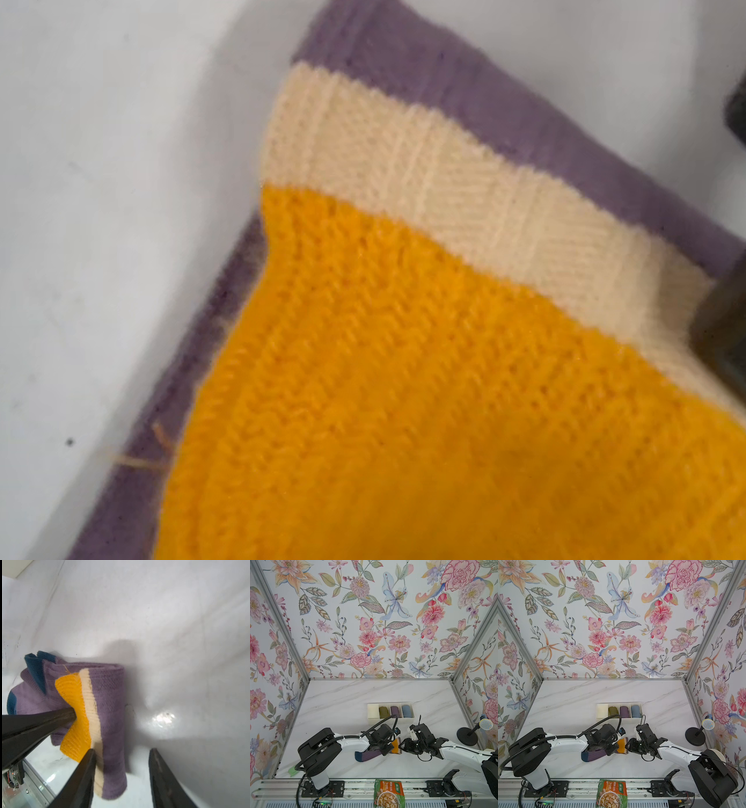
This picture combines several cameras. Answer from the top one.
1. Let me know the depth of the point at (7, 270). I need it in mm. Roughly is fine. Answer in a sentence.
That's 108 mm.
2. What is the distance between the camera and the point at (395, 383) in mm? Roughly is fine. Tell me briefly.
Approximately 87 mm.
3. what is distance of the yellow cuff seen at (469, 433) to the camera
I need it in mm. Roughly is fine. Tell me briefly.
About 88 mm.
